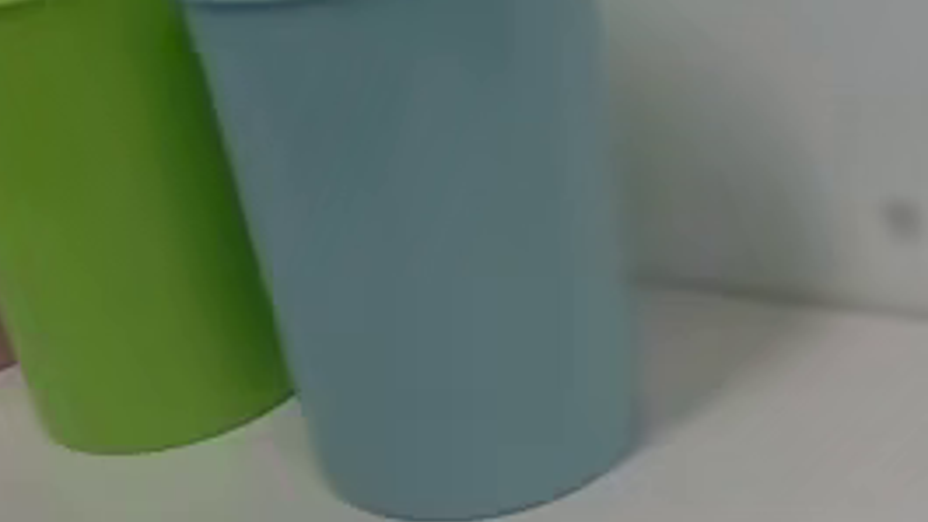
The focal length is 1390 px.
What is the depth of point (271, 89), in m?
0.47
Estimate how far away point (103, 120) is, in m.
0.57
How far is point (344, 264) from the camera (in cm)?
49.9
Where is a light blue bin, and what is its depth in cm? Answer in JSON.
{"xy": [421, 155], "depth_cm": 46.6}
